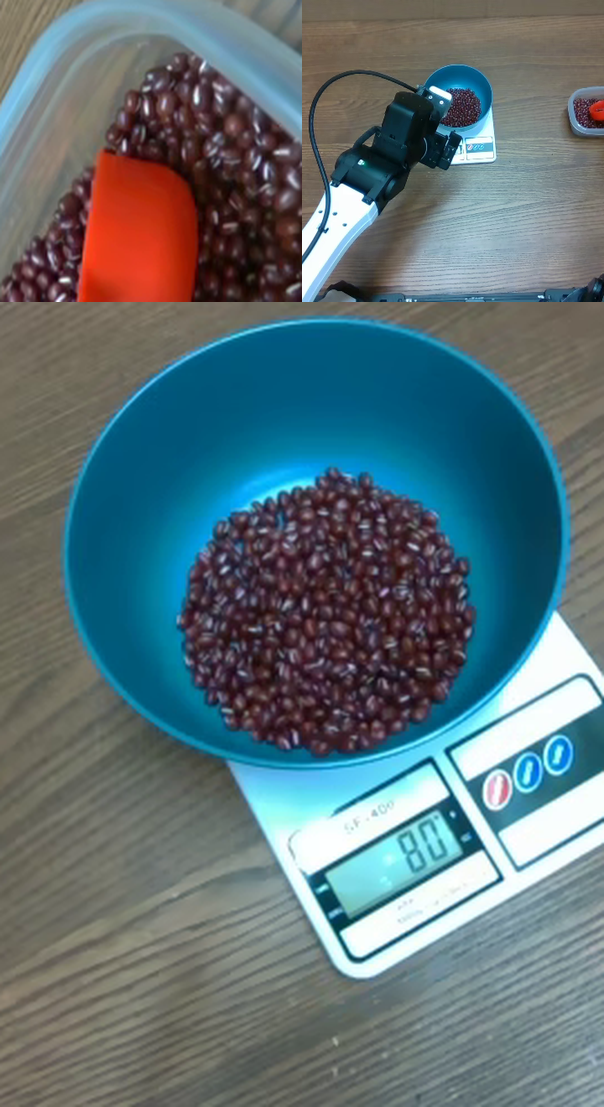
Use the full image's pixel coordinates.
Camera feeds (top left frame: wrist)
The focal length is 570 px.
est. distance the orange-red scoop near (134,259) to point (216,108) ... 4.8 cm
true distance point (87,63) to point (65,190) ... 5.7 cm
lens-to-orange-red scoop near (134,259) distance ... 15.5 cm
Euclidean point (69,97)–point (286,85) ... 6.8 cm
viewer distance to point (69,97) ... 16.4 cm
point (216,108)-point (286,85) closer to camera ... Point (286,85)
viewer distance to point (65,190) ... 19.7 cm
